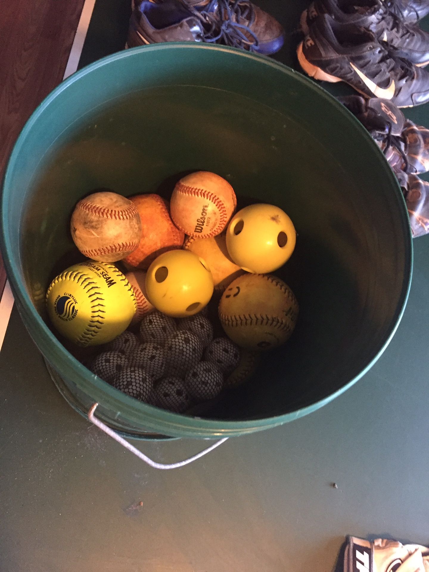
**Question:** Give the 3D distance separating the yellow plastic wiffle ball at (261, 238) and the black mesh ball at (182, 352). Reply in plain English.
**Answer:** The estimated distance from the black mesh ball at (182, 352) to the yellow plastic wiffle ball at (261, 238) is 0.144 m.

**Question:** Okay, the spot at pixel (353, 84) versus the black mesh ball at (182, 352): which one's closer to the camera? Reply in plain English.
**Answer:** Looking at the spot at pixel (353, 84) and the black mesh ball at (182, 352), the camera sits closer to the black mesh ball at (182, 352).

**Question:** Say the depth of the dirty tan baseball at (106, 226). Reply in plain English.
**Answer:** The estimated depth of the dirty tan baseball at (106, 226) from the camera is 0.531 m.

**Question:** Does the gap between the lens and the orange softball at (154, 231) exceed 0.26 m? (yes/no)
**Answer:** Yes.

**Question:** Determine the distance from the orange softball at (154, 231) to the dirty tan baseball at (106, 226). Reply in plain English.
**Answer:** In the real scene, the orange softball at (154, 231) and the dirty tan baseball at (106, 226) are separated by 0.080 m, point to point.

